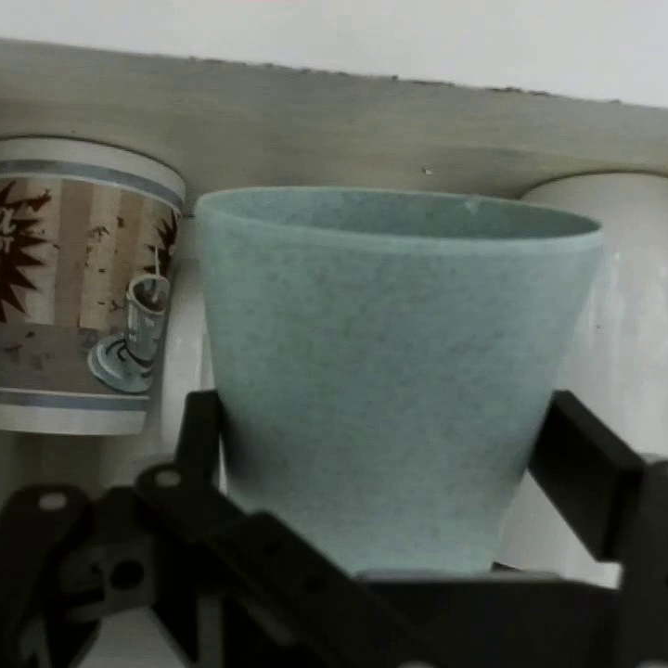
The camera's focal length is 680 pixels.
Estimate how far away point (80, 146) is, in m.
0.262
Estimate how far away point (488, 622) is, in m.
0.088
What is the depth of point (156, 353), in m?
0.308
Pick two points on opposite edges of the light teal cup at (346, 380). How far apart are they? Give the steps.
Actual size ≈ 6.9 cm
Edges: (214, 375), (552, 388)
Size in pixels = √((552 − 214)² + (388 − 375)²) = 338 px
